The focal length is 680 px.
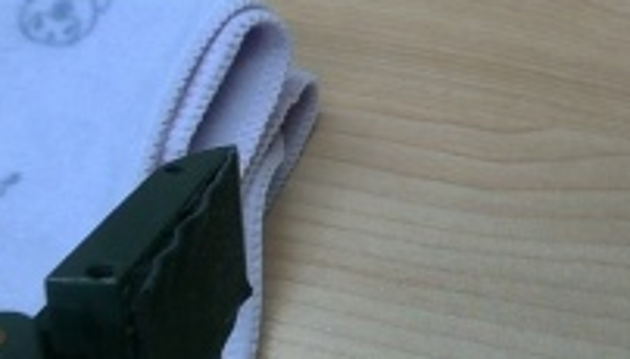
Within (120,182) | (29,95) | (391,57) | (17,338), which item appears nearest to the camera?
(17,338)

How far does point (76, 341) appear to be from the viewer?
7.1 centimetres

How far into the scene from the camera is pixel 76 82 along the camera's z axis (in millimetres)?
178

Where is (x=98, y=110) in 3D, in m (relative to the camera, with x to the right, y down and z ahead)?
(-0.051, -0.017, 0.172)

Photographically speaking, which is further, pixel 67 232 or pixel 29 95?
pixel 29 95

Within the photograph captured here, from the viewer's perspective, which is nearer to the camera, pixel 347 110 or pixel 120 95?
pixel 120 95

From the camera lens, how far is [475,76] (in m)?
0.191

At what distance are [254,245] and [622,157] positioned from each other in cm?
9.4

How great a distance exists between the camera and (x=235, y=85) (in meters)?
0.166

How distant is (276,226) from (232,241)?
82 millimetres

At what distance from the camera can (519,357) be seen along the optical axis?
14.5cm

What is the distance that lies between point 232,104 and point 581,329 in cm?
9.5

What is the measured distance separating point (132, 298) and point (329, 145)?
0.405 ft

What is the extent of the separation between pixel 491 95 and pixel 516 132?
0.049 feet

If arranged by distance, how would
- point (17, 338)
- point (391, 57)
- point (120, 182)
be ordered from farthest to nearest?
point (391, 57) → point (120, 182) → point (17, 338)

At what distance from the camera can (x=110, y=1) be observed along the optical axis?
185 mm

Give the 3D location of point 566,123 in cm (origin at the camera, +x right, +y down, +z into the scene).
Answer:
(6.8, -1.5, 17.5)

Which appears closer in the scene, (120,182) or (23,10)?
(120,182)

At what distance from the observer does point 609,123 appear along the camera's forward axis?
17.1 centimetres

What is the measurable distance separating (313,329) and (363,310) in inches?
0.48

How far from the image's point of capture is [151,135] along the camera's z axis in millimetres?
156

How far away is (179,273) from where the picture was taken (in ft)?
0.262

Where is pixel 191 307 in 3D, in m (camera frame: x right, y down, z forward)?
(-0.014, 0.015, 0.084)
